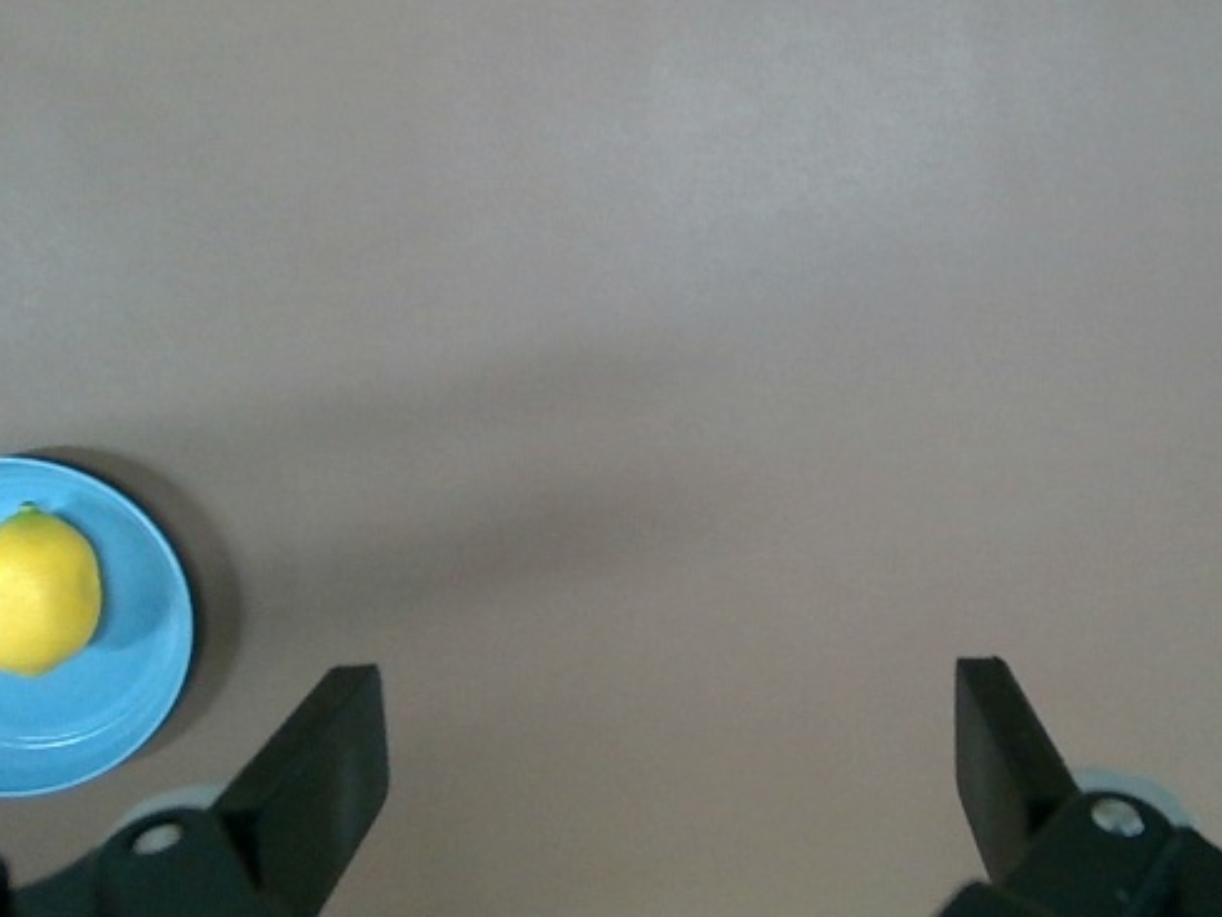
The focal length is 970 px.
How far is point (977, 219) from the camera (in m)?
0.599
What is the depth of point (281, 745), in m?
0.123
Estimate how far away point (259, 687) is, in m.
0.587
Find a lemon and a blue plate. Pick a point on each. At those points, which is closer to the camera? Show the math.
Lemon: pixel (33, 580), depth ≈ 51.5 cm
Blue plate: pixel (11, 735), depth ≈ 56.7 cm
Comparison: 51.5 < 56.7
Closer: lemon
